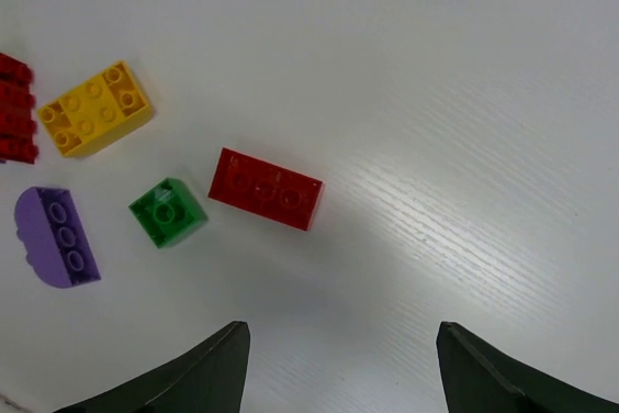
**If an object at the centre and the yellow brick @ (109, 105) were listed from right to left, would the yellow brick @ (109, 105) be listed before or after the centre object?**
after

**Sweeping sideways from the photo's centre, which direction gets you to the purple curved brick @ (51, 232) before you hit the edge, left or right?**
left

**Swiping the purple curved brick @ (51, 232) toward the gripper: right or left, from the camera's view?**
right

